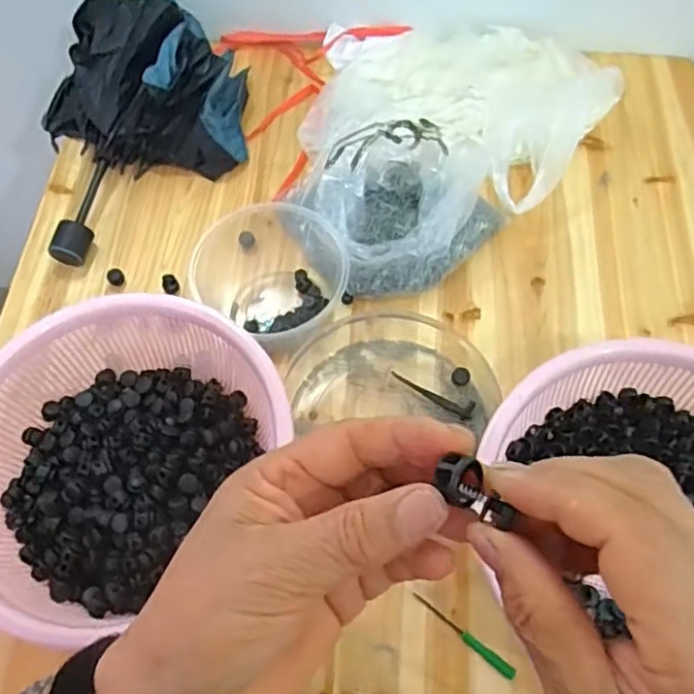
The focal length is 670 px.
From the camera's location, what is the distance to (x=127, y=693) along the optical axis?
0.217m

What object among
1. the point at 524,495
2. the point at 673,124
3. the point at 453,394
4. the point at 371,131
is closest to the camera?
the point at 524,495

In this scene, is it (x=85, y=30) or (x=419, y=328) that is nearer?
(x=419, y=328)

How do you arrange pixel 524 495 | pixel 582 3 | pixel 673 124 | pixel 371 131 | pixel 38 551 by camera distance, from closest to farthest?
pixel 524 495, pixel 38 551, pixel 371 131, pixel 673 124, pixel 582 3

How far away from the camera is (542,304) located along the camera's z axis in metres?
0.695

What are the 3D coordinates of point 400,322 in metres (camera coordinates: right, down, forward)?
(0.055, -0.025, 0.689)

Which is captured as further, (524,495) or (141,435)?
(141,435)

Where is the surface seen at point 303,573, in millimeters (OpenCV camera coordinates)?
(-14, 72, 213)

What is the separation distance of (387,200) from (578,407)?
1.010 ft

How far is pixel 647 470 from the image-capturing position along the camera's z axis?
0.657 feet

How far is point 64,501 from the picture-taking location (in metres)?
0.567

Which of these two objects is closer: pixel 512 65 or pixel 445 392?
pixel 445 392

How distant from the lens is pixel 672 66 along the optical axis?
82.3cm

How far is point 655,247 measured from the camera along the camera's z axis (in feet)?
2.380

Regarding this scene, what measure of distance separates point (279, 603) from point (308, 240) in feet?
1.759

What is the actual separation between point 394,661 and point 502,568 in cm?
39.0

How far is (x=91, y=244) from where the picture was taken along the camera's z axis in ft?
2.446

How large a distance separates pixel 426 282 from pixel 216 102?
13.53 inches

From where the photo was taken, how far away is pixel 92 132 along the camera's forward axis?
0.778 meters

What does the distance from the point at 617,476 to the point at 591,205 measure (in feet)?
2.026

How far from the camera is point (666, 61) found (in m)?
0.823

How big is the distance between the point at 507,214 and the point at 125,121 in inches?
17.50

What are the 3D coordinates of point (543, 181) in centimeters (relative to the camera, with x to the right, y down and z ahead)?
(20.8, -17.5, 70.9)
